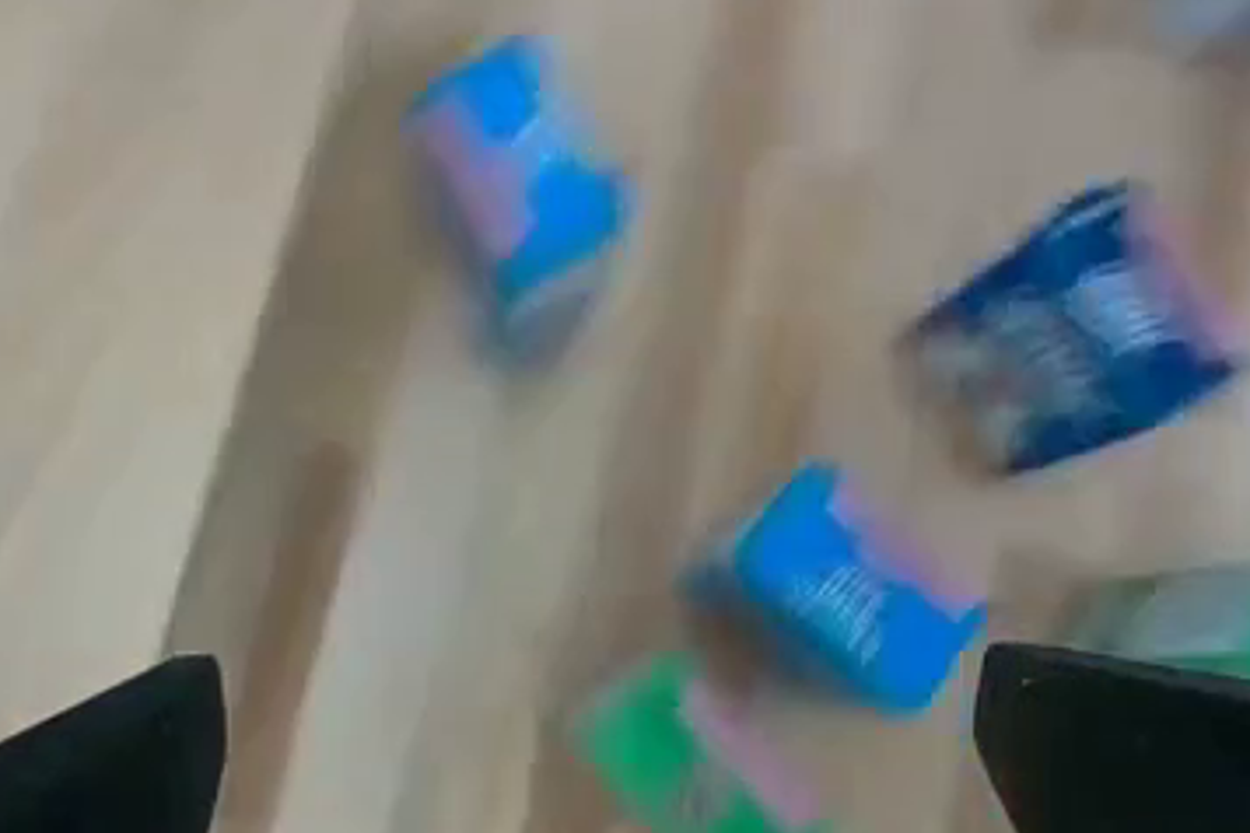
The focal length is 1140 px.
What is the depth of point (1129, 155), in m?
0.498
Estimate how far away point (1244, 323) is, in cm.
49.0
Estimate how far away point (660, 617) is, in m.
0.461
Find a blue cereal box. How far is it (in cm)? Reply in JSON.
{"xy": [533, 194], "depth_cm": 35.5}
